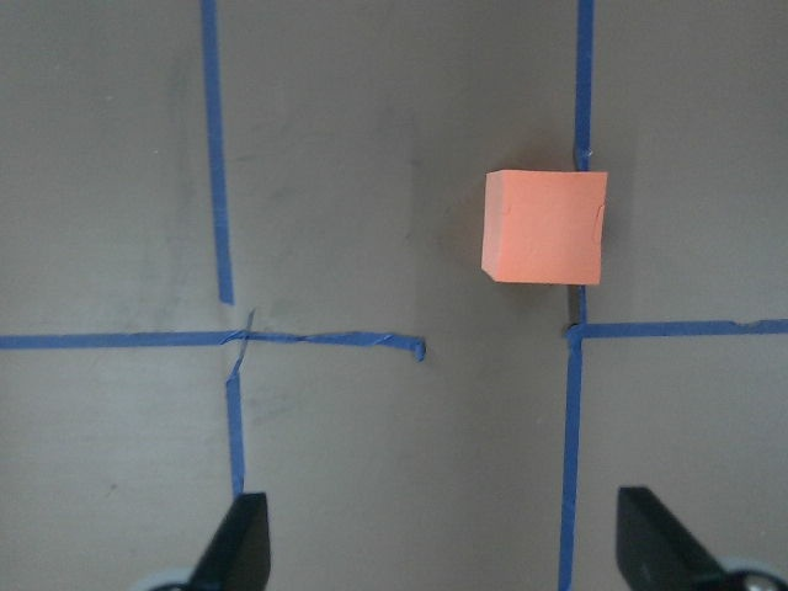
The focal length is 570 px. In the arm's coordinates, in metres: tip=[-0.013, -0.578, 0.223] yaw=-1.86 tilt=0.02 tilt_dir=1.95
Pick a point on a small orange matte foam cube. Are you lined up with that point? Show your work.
Small orange matte foam cube: at (543, 216)
Where the gripper would land: (421, 343)
Error right in the image: about 0.068 m
Error up in the image: about 0.083 m
Image right, in the arm's axes = (cos(yaw), sin(yaw)) = (cos(-1.86), sin(-1.86)) = (-0.285, -0.958)
Image up, in the arm's axes = (-sin(yaw), cos(yaw)) = (0.958, -0.285)
Move = error right * image right + error up * image up = 0.068 * (-0.285, -0.958) + 0.083 * (0.958, -0.285) = (0.060, -0.089) m
Target = tip + move = (-0.013, -0.578) + (0.060, -0.089) = (0.047, -0.667) m
Distance to move = sqrt(0.060^2 + (-0.089)^2) = 0.107 m
Lined up (within 0.02 m)? 0.107 >= 0.02, so no
